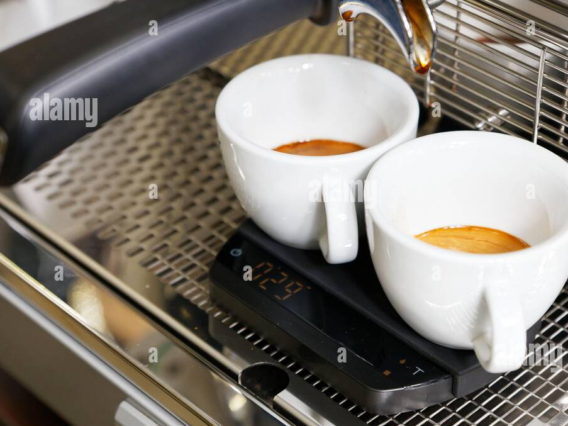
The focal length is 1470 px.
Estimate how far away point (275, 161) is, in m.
0.496
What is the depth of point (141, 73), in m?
0.418
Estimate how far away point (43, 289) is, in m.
0.558
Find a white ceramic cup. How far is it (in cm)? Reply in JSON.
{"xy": [477, 201], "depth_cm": 50.5}
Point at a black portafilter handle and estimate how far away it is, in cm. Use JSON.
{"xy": [134, 54], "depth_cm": 41.4}
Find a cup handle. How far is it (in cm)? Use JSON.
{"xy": [501, 332], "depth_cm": 45.7}
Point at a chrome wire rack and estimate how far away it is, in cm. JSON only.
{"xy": [554, 102], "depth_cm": 54.0}
